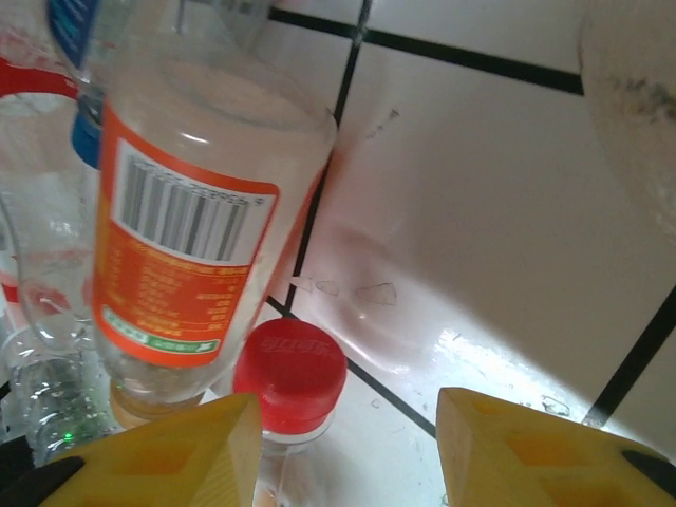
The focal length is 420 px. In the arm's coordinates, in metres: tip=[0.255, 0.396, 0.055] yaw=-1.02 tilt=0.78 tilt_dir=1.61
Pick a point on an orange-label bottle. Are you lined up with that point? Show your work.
Orange-label bottle: at (182, 226)
Going straight down, the gripper lands at: (434, 361)
Error right in the picture ~ -0.038 m
Error up in the picture ~ 0.042 m
Picture right, in the arm's axes = (cos(yaw), sin(yaw)) = (cos(-1.02), sin(-1.02)) = (0.523, -0.852)
Picture up, in the arm's axes = (-sin(yaw), cos(yaw)) = (0.852, 0.523)
Move = error right * picture right + error up * picture up = -0.038 * (0.523, -0.852) + 0.042 * (0.852, 0.523) = (0.016, 0.054) m
Goal = tip + move = (0.255, 0.396) + (0.016, 0.054) = (0.271, 0.450) m
Distance to move = sqrt(0.016**2 + 0.054**2) = 0.056 m
Lined up (within 0.02 m)? 0.056 >= 0.02, so no
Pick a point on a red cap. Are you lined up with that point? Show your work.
Red cap: at (292, 363)
Going straight down, the gripper lands at: (434, 361)
Error right in the picture ~ -0.021 m
Error up in the picture ~ 0.006 m
Picture right, in the arm's axes = (cos(yaw), sin(yaw)) = (cos(-1.02), sin(-1.02)) = (0.523, -0.852)
Picture up, in the arm's axes = (-sin(yaw), cos(yaw)) = (0.852, 0.523)
Move = error right * picture right + error up * picture up = -0.021 * (0.523, -0.852) + 0.006 * (0.852, 0.523) = (-0.006, 0.021) m
Goal = tip + move = (0.255, 0.396) + (-0.006, 0.021) = (0.249, 0.417) m
Distance to move = sqrt((-0.006)**2 + 0.021**2) = 0.022 m
Lined up (within 0.02 m)? 0.022 >= 0.02, so no
